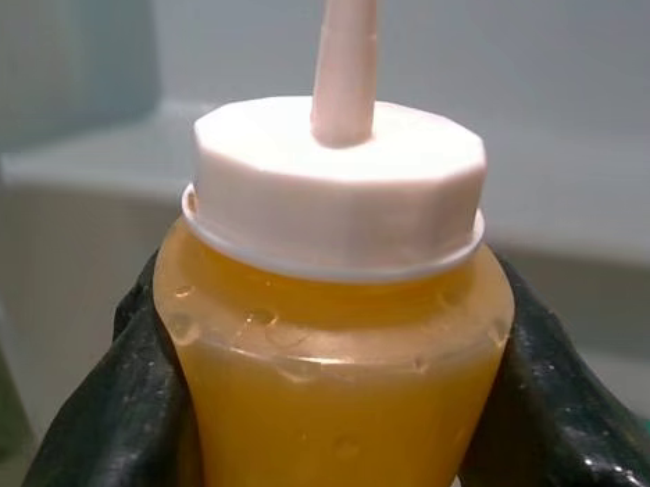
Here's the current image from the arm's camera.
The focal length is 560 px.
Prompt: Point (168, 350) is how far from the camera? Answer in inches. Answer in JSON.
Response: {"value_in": 2.4}

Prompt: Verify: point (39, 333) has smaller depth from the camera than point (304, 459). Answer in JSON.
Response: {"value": false}

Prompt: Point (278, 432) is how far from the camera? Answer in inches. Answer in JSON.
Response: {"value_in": 2.4}

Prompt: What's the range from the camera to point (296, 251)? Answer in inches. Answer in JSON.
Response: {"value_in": 2.2}

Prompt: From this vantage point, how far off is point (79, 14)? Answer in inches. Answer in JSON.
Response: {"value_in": 9.2}

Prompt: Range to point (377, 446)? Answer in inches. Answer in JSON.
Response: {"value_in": 2.4}

